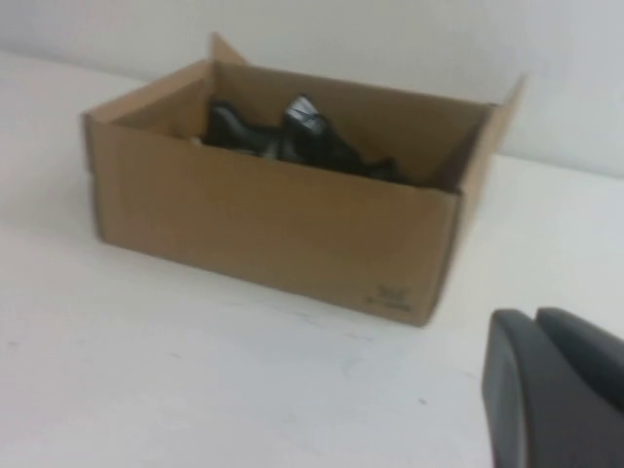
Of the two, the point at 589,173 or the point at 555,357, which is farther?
the point at 589,173

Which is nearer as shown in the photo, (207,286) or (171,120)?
(207,286)

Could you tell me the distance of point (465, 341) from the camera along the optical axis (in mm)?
449

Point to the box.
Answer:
(272, 219)

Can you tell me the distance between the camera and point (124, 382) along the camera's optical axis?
407 mm

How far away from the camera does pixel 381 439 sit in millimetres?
370

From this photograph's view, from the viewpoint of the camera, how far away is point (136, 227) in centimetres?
52.5

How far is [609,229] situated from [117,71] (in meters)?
0.823

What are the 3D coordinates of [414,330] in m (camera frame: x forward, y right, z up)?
(0.458, 0.087, -0.070)

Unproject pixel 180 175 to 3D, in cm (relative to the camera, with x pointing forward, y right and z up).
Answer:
(47.0, -9.8, 5.3)

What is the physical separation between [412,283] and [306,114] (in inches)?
8.53

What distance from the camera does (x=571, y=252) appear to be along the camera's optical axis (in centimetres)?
56.3

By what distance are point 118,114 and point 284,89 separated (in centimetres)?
19.1

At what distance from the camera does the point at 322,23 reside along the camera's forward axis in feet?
2.676

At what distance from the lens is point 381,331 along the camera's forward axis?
455 millimetres

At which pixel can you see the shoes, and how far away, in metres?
(292, 136), 0.558 metres

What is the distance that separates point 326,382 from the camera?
40.9 centimetres

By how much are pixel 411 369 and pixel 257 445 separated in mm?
126

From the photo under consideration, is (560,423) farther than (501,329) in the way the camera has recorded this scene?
No
